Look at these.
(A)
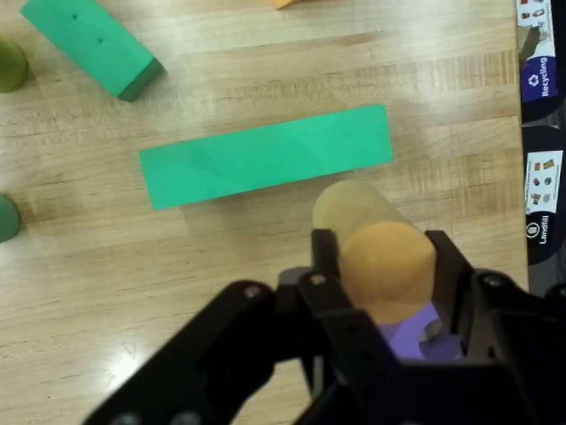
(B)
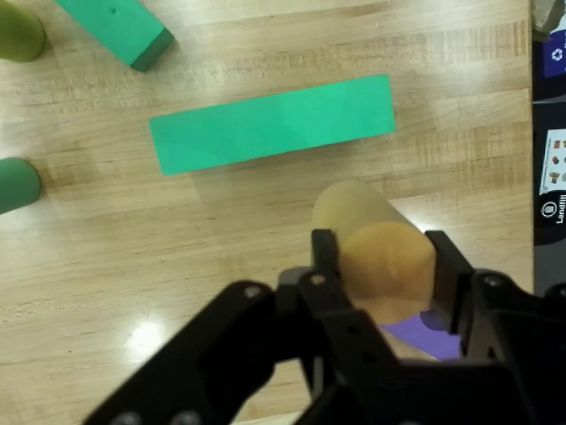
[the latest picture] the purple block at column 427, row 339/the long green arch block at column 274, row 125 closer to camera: long green arch block
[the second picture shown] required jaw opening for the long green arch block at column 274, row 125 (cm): 3.6
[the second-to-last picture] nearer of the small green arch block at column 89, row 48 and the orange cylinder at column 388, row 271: orange cylinder
